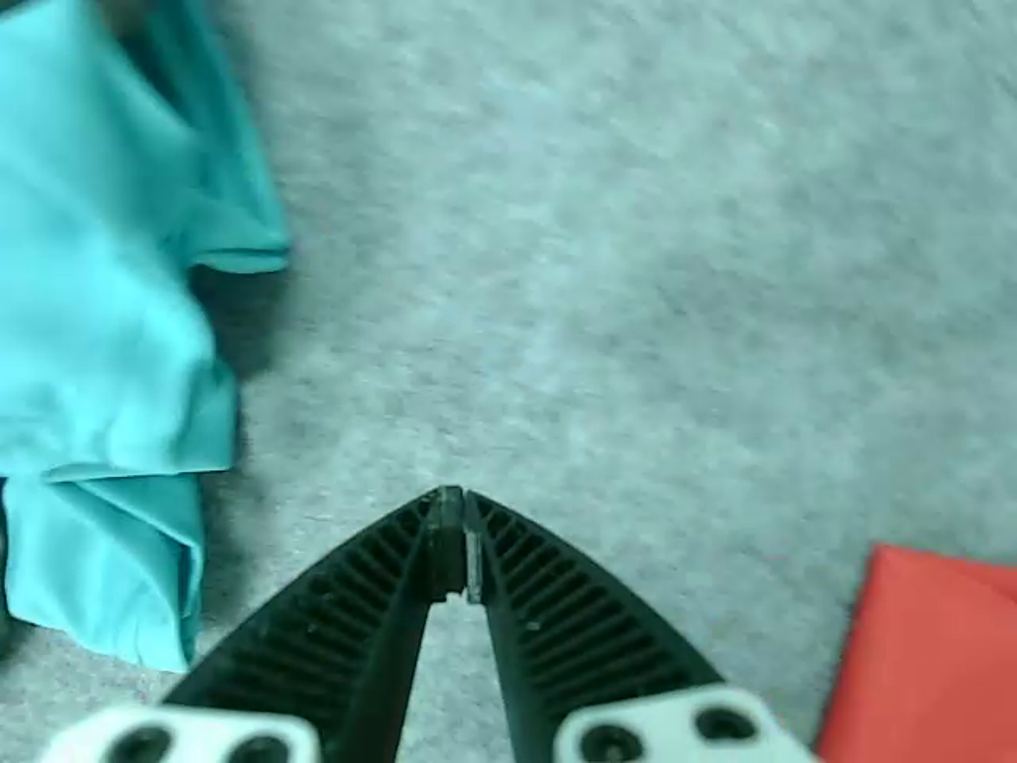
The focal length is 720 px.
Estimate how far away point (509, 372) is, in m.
0.192
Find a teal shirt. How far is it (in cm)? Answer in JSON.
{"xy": [135, 175], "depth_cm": 13.1}
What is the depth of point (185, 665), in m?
0.193
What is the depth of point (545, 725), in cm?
7.7
